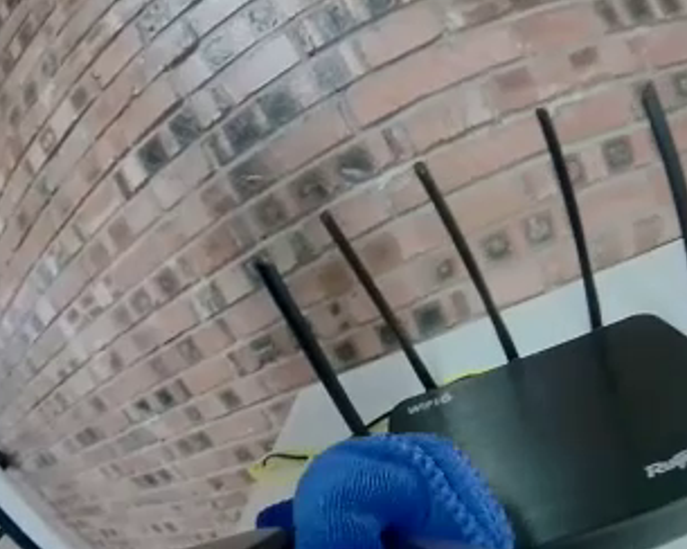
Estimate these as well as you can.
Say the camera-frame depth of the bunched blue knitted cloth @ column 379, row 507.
0.085 metres
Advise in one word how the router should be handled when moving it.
Gently
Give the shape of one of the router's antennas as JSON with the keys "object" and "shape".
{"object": "router antenna", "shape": "long thin rod"}
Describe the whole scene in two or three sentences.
A black Wi-Fi router with several upright antennas sits on a white surface in front of a brick wall. A bunched blue knitted fabric item is in the foreground at the bottom of the view, partly covering the router's corner. Some yellow material and a thin dark cable are visible behind and to the left of it.
